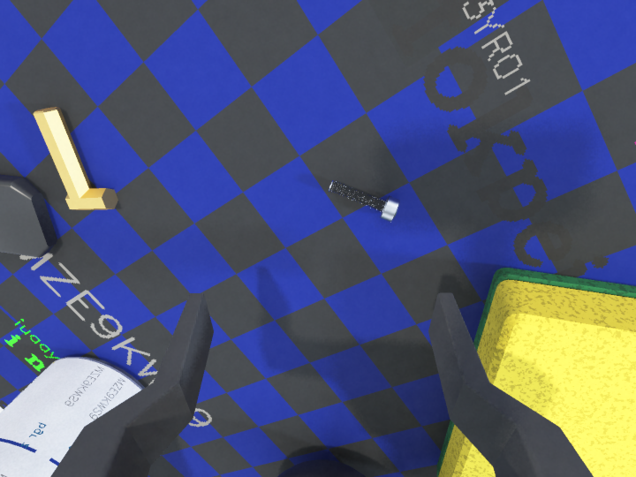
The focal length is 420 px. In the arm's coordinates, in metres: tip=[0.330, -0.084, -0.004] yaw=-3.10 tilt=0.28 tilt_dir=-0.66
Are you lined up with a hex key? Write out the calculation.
Hex key: at (71, 164)
Where the gripper would land: (340, 256)
Offset right in the picture ≈ -0.096 m
Offset up in the picture ≈ 0.029 m
Picture right, in the arm's axes = (cos(yaw), sin(yaw)) = (cos(-3.10), sin(-3.10)) = (-0.999, -0.042)
Picture up, in the arm's axes = (-sin(yaw), cos(yaw)) = (0.042, -0.999)
Move = offset right × picture right + offset up × picture up = -0.096 × (-0.999, -0.042) + 0.029 × (0.042, -0.999) = (0.097, -0.025) m
Goal = tip + move = (0.330, -0.084) + (0.097, -0.025) = (0.427, -0.109) m
Length of the move = √(0.097² + (-0.025)²) = 0.100 m
Lined up (within 0.02 m)? 0.100 ≥ 0.02, so no
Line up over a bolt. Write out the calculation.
Bolt: at (370, 200)
Where the gripper would land: (340, 256)
Offset right in the picture ≈ 0.010 m
Offset up in the picture ≈ 0.025 m
Picture right, in the arm's axes = (cos(yaw), sin(yaw)) = (cos(-3.10), sin(-3.10)) = (-0.999, -0.042)
Picture up, in the arm's axes = (-sin(yaw), cos(yaw)) = (0.042, -0.999)
Move = offset right × picture right + offset up × picture up = 0.010 × (-0.999, -0.042) + 0.025 × (0.042, -0.999) = (-0.009, -0.025) m
Goal = tip + move = (0.330, -0.084) + (-0.009, -0.025) = (0.321, -0.109) m
Length of the move = √((-0.009)² + (-0.025)²) = 0.027 m
Already lined up (within 0.02 m)? 0.027 ≥ 0.02, so no
